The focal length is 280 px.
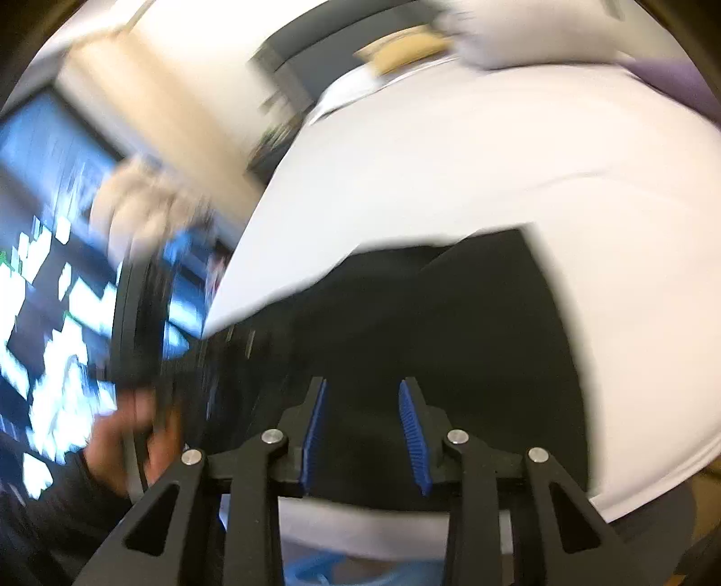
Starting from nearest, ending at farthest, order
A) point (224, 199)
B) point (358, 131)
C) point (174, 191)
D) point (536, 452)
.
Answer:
1. point (536, 452)
2. point (358, 131)
3. point (174, 191)
4. point (224, 199)

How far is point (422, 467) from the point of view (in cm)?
6.9

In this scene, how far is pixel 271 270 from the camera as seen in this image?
45.9 cm

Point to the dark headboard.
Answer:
(315, 45)

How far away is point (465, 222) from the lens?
0.278m

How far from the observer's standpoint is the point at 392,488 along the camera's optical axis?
0.161m

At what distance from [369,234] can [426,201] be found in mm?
88

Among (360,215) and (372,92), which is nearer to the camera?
(360,215)

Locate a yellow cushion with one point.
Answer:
(405, 49)

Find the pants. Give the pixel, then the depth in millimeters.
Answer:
(450, 325), 205 millimeters

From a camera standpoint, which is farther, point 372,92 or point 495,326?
point 372,92

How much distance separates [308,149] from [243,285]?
63.3 centimetres

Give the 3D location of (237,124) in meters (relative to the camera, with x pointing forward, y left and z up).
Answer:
(1.642, 0.991, 1.494)

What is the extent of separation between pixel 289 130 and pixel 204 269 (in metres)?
1.134

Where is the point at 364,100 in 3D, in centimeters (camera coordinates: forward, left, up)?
(95.1, -0.6, 93.2)

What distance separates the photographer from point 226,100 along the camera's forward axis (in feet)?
4.780

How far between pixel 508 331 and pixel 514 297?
0.034 meters

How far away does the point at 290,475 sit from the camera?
6.3cm

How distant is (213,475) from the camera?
61mm

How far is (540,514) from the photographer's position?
0.135 feet
